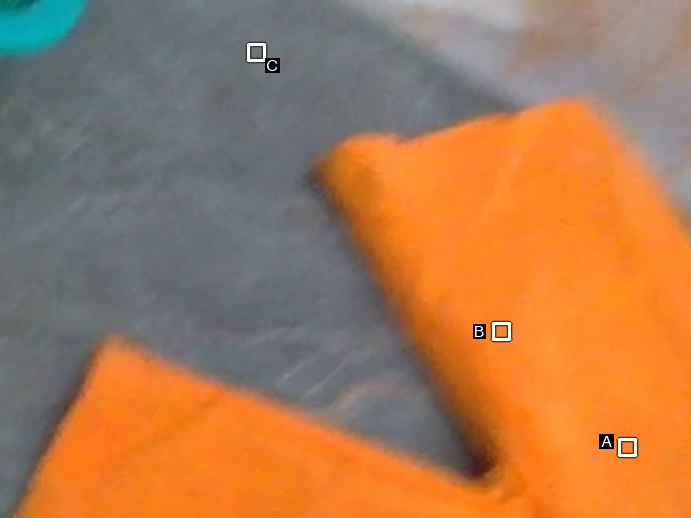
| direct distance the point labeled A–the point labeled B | 8.2 cm. |
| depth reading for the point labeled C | 53.7 cm. |
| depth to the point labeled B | 49.3 cm. |
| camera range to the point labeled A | 50.0 cm. |
